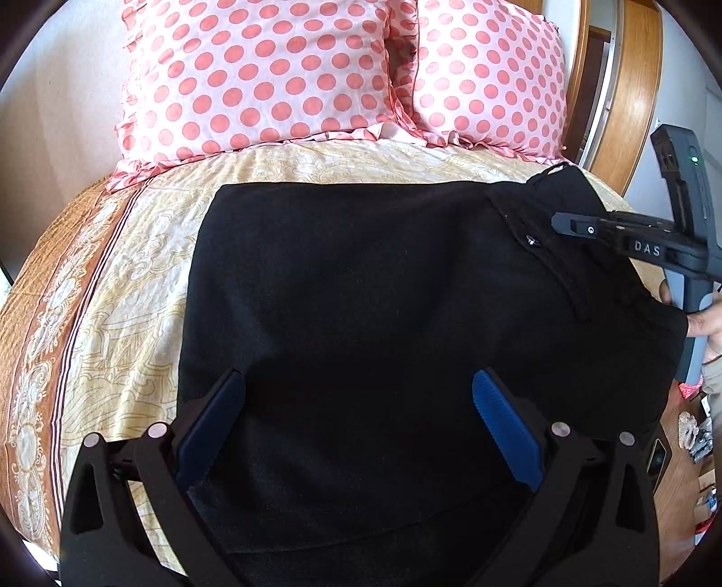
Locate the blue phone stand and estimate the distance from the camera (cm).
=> No blue phone stand in this image.
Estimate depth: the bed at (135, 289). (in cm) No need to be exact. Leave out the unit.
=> 15
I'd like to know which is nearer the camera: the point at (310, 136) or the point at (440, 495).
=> point at (440, 495)
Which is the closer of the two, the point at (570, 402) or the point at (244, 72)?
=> point at (570, 402)
